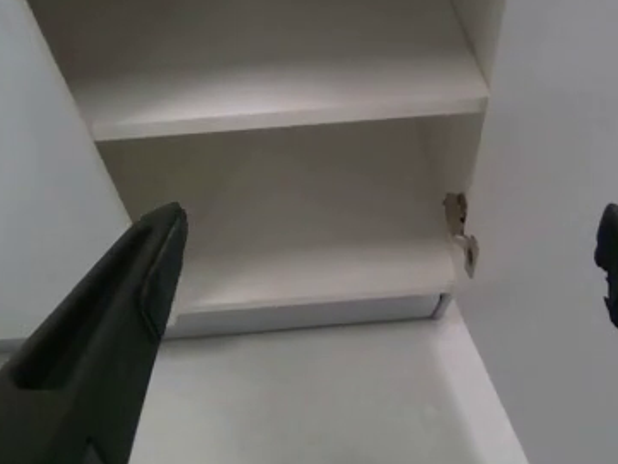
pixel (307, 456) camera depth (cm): 68.4
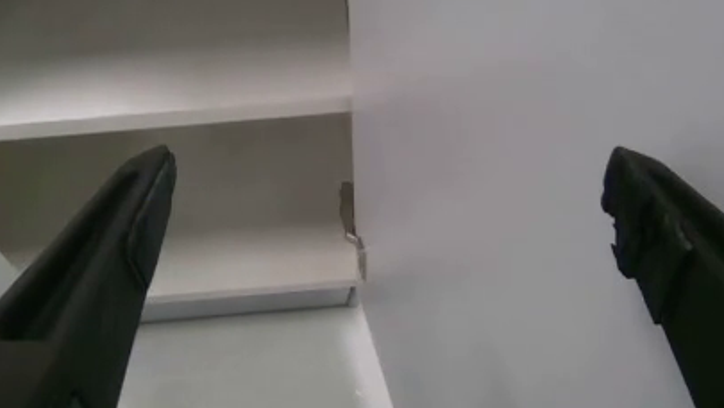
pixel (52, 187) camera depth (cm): 67.2
